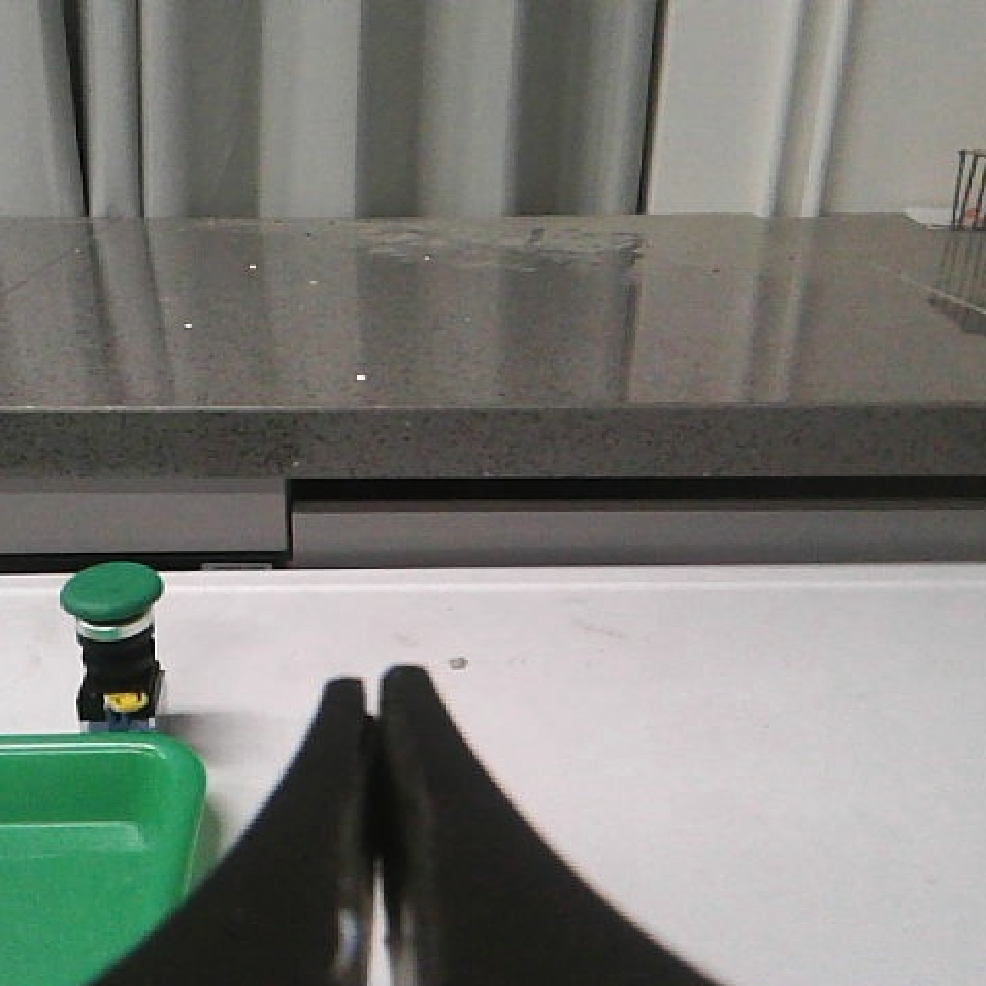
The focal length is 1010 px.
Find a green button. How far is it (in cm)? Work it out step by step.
Position in the image: (110, 593)
Endpoints: (60, 598), (162, 586)
Size in pixels = √((162 − 60)² + (598 − 586)²) = 103 px
Real size ≈ 3.8 cm
Distance = focal length × real size / size in pixels = 1010 × 3.8 / 103 = 37.3 cm
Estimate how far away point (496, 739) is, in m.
0.433
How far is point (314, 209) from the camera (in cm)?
109.6
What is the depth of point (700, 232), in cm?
100.2
